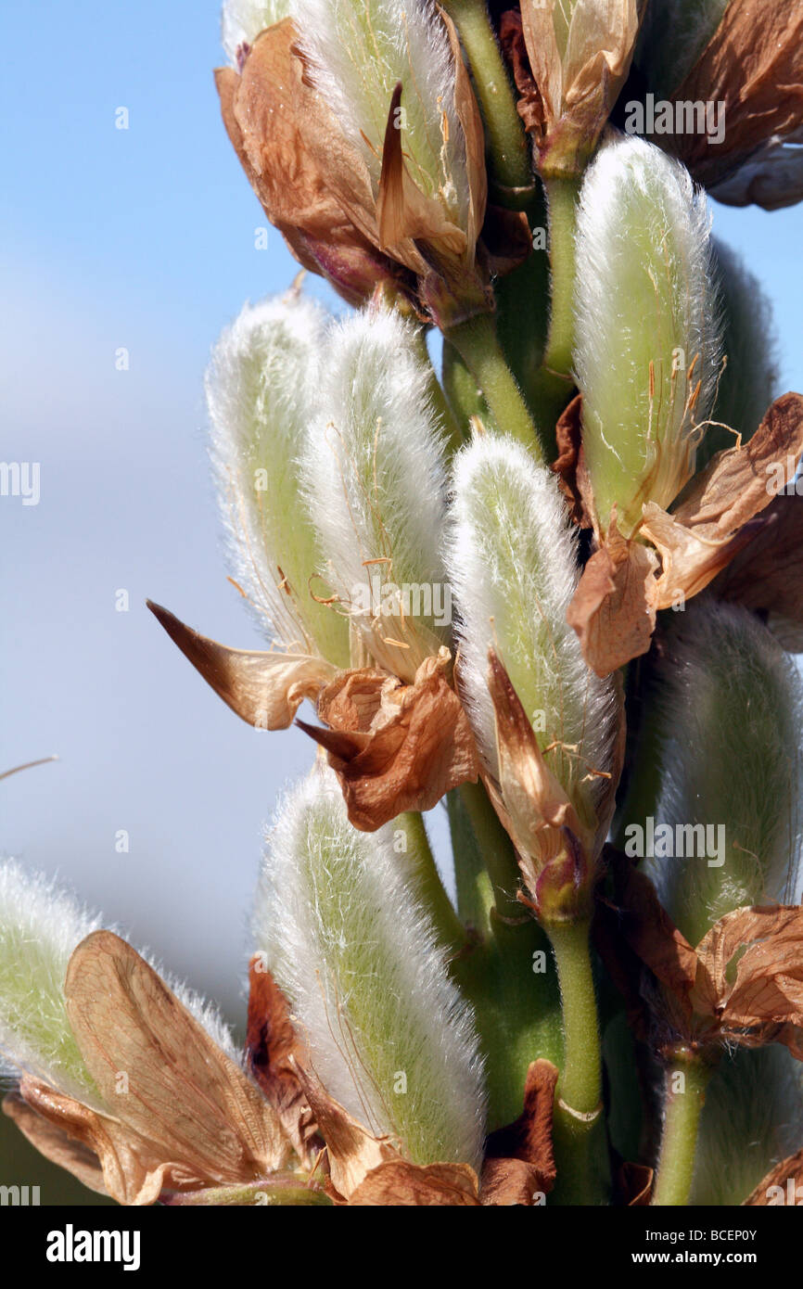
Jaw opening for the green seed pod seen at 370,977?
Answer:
5 mm
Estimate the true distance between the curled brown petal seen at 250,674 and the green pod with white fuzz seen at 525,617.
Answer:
11 mm
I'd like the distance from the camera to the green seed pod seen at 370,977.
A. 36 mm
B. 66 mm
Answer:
B.
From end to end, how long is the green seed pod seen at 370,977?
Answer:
14 mm
